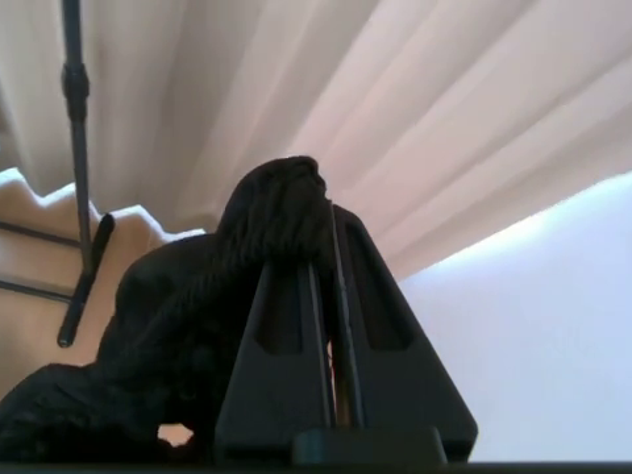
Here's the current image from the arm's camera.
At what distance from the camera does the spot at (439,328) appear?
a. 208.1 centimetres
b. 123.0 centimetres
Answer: b.
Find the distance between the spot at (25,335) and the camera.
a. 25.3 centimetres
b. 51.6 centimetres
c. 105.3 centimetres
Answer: c.
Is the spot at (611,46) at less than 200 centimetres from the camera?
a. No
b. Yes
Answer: b.
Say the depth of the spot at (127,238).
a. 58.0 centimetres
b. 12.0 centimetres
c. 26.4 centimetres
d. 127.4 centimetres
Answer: d.
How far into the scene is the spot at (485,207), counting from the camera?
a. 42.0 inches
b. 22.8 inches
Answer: a.
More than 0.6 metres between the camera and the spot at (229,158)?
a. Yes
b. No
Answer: a.
